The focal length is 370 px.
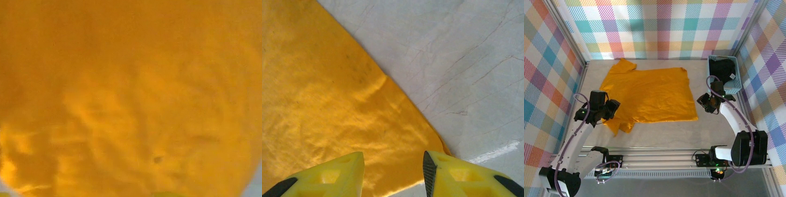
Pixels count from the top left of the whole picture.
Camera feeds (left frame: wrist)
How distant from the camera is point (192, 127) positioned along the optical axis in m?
0.417

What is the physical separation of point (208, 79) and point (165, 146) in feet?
0.285

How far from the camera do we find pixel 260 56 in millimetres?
485

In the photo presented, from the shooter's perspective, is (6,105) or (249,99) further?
(249,99)

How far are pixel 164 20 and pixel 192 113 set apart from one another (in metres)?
0.116

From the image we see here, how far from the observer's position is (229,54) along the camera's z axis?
1.414 ft

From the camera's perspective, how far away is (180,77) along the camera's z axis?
373mm

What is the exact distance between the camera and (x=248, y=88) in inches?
19.10

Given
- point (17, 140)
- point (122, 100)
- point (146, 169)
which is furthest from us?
point (146, 169)

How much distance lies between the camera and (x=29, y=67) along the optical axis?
24.9 centimetres

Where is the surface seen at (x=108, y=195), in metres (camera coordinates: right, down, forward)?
(-0.022, 0.090, 0.349)

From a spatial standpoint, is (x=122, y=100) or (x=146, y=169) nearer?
(x=122, y=100)

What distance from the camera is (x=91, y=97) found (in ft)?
0.974

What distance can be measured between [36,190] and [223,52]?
0.253m

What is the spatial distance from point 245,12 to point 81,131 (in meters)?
0.250

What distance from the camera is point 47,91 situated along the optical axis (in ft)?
0.872

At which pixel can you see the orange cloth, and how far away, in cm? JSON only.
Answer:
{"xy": [64, 34], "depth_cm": 26.4}

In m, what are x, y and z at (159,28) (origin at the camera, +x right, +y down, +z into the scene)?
(0.025, -0.063, 0.335)
